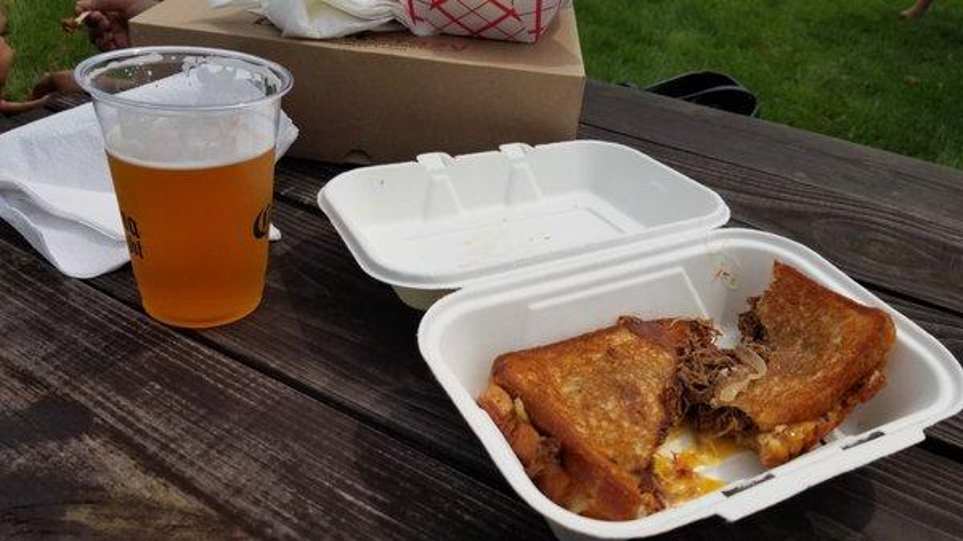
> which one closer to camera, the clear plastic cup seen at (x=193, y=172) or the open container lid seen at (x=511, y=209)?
clear plastic cup
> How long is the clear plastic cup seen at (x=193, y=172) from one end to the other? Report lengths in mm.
121
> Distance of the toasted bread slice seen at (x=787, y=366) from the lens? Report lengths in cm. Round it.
59
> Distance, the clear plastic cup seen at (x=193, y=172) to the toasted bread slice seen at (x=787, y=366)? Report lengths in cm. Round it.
27
